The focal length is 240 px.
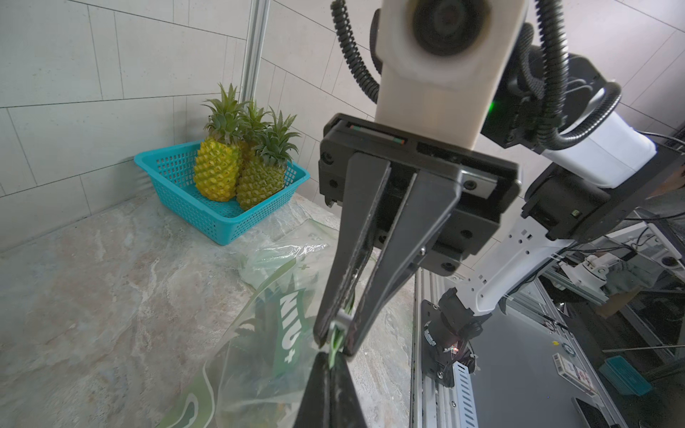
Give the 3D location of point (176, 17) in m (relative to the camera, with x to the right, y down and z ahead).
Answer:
(-0.299, -0.371, 0.457)

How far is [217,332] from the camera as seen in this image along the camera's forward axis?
0.400 metres

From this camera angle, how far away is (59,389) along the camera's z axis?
287 mm

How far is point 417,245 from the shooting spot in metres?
0.100

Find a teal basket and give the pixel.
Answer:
(173, 173)

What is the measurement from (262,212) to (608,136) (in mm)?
567

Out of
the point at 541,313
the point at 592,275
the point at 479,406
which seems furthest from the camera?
the point at 592,275

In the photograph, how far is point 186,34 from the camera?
0.491m

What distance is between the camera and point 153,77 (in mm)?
474

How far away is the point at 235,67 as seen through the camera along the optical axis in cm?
63.9

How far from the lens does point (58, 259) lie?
1.272ft

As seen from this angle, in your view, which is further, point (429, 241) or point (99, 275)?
point (99, 275)

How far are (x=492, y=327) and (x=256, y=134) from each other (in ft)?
2.587

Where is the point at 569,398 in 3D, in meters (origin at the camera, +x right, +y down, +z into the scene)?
(0.580, 0.398, 0.581)

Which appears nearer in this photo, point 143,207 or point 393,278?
point 393,278

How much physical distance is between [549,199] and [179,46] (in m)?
0.721

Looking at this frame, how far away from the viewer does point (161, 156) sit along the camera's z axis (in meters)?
0.517

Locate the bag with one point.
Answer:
[255,355]

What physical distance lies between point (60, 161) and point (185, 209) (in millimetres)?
194
